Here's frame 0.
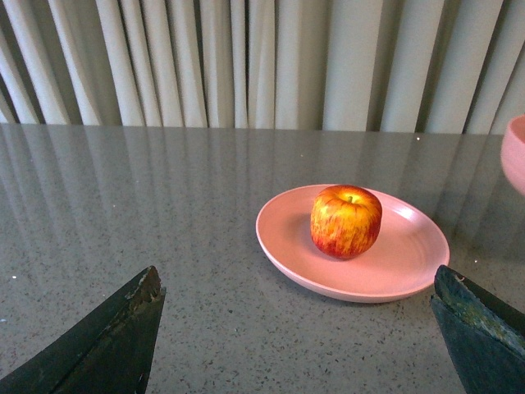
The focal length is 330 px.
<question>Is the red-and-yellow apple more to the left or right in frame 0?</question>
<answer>right</answer>
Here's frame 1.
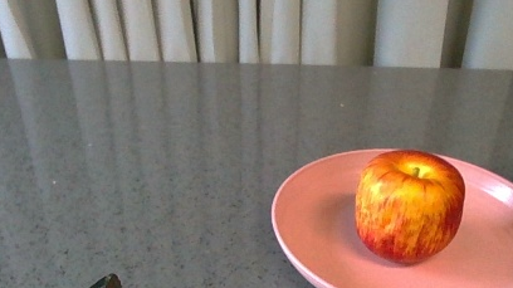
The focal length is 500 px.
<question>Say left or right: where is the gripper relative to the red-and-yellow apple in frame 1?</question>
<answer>left</answer>
